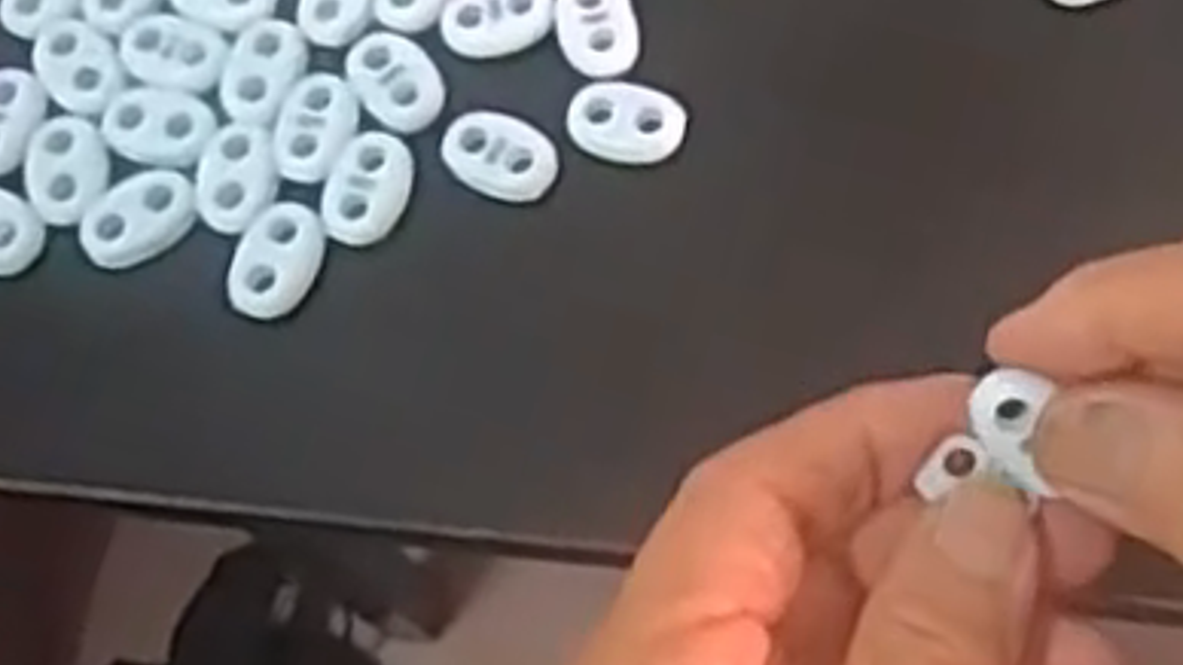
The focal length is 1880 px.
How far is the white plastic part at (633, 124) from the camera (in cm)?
35.9
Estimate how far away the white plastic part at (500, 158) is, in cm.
35.7
